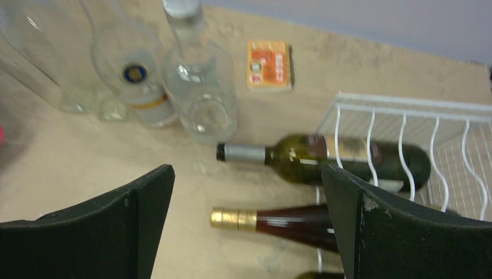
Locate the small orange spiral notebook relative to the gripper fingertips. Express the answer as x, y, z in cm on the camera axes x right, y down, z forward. (3.9, -15.7, 31.8)
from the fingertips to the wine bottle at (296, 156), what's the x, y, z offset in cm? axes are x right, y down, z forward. (6.2, 0.2, 18.7)
